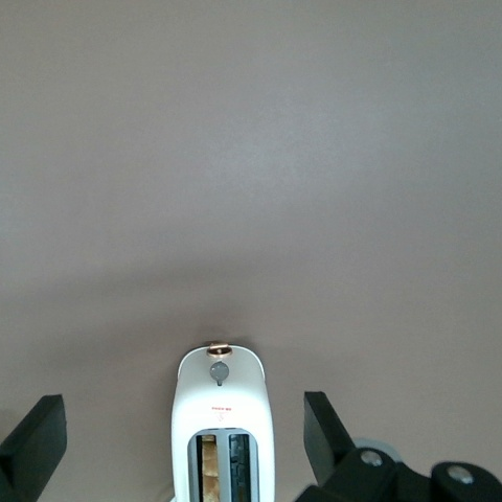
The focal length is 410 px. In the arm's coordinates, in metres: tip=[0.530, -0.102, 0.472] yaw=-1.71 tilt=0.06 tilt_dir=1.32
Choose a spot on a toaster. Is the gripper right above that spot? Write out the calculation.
Toaster: pixel (222, 418)
Spot straight below the gripper: (220, 257)
Offset right in the image ≈ 0.005 m
Offset up in the image ≈ -0.180 m
Image right, in the arm's axes = (cos(yaw), sin(yaw)) = (cos(-1.71), sin(-1.71)) = (-0.139, -0.990)
Image up, in the arm's axes = (-sin(yaw), cos(yaw)) = (0.990, -0.139)
Move = offset right × image right + offset up × image up = 0.005 × (-0.139, -0.990) + (-0.180) × (0.990, -0.139) = (-0.179, 0.020) m
Target = tip + move = (0.530, -0.102) + (-0.179, 0.020) = (0.351, -0.082) m
Length of the move = √((-0.179)² + 0.020²) = 0.180 m
Lined up (within 0.02 m)? 0.180 ≥ 0.02, so no
